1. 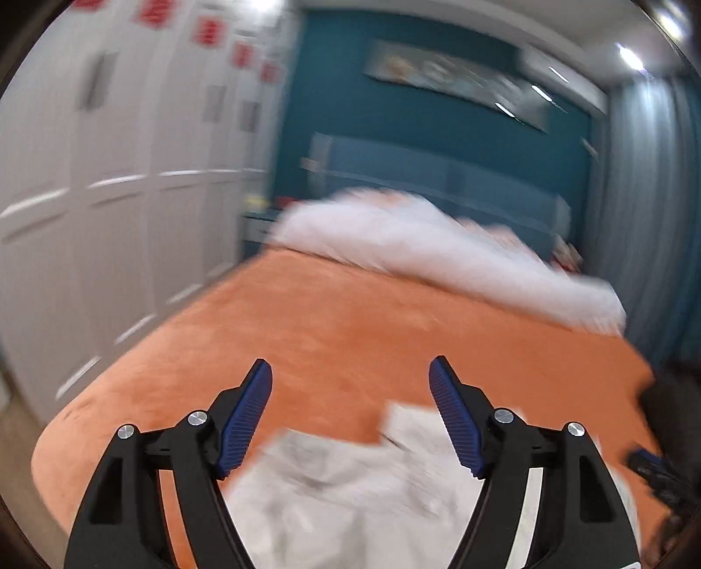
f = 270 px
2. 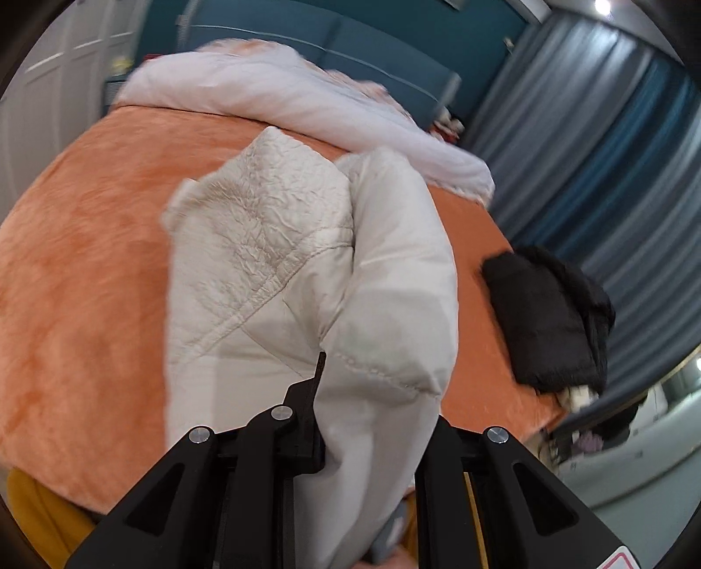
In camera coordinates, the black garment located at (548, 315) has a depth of 533 millimeters.
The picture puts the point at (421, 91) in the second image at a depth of 1455 millimeters.
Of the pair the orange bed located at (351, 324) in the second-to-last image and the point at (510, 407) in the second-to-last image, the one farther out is the orange bed located at (351, 324) in the second-to-last image.
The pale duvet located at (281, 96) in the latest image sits 706 millimeters from the camera.
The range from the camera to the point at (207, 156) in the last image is 548 millimeters.
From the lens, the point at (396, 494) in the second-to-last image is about 235 millimeters away.
